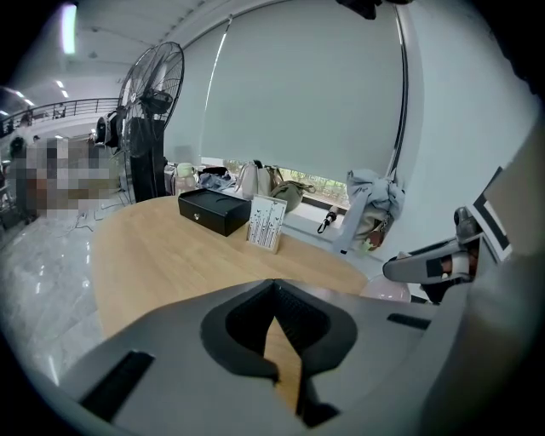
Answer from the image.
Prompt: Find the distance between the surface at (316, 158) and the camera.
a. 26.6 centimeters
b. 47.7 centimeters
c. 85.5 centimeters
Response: c

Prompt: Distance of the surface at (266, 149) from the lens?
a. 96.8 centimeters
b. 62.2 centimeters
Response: a

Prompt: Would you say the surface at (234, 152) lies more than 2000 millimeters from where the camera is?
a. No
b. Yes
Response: a

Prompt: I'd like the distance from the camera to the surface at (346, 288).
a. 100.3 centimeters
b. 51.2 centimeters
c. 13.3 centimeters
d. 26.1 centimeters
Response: d

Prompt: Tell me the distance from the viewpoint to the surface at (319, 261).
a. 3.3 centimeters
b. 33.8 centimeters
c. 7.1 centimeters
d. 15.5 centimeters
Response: b

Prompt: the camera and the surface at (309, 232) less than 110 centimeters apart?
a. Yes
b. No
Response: a

